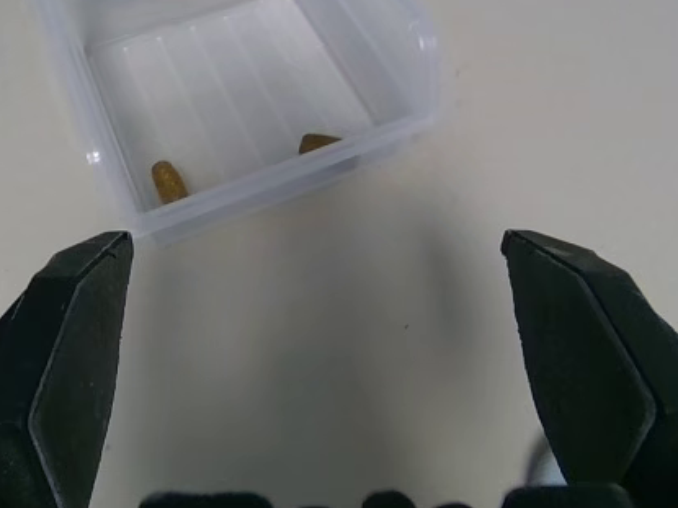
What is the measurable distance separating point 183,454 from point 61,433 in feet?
0.30

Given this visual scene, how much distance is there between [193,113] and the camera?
21.9cm

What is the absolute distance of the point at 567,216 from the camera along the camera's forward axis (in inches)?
8.31

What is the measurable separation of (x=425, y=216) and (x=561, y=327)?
104 mm

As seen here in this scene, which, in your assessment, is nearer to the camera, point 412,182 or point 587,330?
point 587,330

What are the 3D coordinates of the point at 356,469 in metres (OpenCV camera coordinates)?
(0.004, 0.055, 0.170)

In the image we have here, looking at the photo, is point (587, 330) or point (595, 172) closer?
point (587, 330)

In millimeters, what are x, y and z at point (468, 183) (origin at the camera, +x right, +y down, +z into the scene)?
(41, -23, 215)

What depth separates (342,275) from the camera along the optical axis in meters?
0.20

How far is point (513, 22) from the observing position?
25.2 cm

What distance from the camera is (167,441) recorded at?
0.555 feet

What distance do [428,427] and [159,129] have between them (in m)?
0.13

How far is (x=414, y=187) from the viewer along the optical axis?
21.3cm

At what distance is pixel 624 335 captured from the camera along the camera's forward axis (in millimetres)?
92

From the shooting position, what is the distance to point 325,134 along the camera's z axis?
219mm

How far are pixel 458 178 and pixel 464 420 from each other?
0.258ft

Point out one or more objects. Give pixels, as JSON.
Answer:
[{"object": "box", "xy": [64, 7]}]
